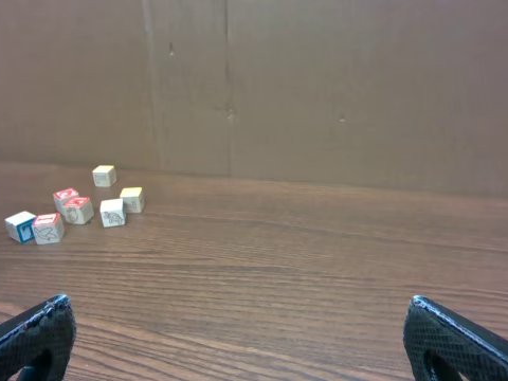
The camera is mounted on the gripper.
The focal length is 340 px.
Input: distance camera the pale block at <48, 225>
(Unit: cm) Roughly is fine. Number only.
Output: 45
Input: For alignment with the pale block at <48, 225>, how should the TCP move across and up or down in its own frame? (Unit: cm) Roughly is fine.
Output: left by 25, then down by 16
